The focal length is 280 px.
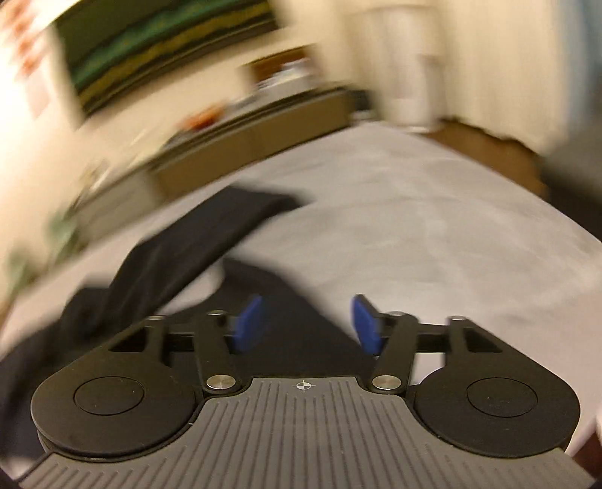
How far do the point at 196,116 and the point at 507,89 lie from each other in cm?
164.2

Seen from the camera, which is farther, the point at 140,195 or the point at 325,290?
the point at 140,195

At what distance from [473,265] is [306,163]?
0.361 meters

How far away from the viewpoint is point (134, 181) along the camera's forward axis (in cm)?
126.2

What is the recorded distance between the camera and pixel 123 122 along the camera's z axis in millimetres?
1333

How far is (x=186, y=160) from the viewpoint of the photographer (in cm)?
128.8

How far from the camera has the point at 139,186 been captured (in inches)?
50.63

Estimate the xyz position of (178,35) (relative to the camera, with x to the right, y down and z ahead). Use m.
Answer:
(-0.711, -1.148, 1.113)

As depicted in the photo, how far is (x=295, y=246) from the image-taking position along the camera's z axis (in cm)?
33.3

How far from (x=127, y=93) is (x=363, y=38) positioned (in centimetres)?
139.4

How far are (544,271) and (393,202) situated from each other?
0.665 feet

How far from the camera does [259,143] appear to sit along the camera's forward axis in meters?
1.365

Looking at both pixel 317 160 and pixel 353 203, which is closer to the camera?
pixel 353 203

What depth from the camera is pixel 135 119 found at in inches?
53.40

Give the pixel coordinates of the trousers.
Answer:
[181, 245]

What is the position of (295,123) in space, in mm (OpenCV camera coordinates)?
(-64, -618, 1361)

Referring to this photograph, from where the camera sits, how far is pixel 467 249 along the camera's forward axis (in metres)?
0.248

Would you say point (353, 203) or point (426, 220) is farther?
point (353, 203)
